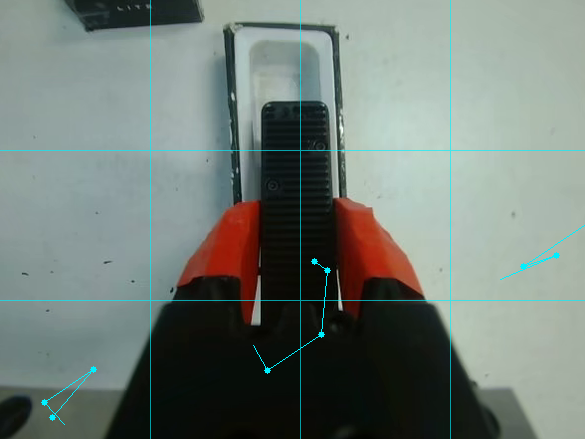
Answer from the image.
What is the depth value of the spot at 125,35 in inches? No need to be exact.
About 6in.
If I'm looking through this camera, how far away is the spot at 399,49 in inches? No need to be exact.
About 6in.
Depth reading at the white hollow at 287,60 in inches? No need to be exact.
About 6in.
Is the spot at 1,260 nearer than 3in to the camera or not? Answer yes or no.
No.
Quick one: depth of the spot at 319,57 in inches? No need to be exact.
About 5in.
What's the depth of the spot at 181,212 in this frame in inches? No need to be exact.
About 6in.
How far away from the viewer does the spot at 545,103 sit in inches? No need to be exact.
About 7in.
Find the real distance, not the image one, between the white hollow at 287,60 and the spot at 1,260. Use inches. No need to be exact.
About 6in.
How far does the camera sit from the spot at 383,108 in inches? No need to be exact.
About 6in.
